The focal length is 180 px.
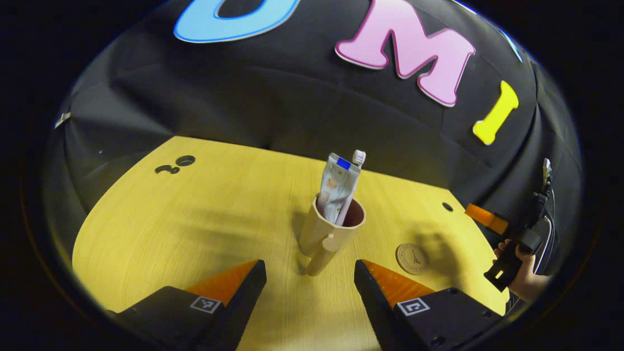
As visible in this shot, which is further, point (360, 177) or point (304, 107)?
point (360, 177)

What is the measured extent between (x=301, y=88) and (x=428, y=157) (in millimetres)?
421

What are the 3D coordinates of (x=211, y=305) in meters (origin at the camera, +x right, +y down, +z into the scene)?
(-0.051, 0.073, 0.056)

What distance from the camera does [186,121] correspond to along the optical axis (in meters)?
0.393

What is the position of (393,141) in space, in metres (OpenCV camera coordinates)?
(0.212, -0.105, 0.430)

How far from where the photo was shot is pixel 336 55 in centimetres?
28.2

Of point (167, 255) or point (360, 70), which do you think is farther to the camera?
point (360, 70)

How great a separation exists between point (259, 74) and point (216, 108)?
15.0cm

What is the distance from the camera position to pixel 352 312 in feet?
0.559

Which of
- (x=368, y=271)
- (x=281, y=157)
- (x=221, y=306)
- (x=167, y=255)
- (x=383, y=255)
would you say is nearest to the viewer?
(x=221, y=306)

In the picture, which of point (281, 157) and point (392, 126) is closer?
point (392, 126)

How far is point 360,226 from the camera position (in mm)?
212

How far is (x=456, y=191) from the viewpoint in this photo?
0.576 metres

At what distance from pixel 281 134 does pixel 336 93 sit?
17.9cm

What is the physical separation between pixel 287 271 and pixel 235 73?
437 millimetres

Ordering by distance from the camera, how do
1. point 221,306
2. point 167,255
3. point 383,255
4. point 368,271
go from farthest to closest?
point 383,255, point 167,255, point 368,271, point 221,306

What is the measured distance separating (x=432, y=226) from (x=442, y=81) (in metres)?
0.422

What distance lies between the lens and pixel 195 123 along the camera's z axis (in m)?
0.402

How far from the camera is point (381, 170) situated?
524 mm

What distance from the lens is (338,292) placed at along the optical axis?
0.653ft

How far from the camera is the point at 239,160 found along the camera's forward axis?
43.0 cm

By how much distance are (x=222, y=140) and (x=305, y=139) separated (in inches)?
9.35

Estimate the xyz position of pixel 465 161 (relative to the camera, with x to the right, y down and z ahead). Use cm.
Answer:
(53.6, -6.6, 46.0)
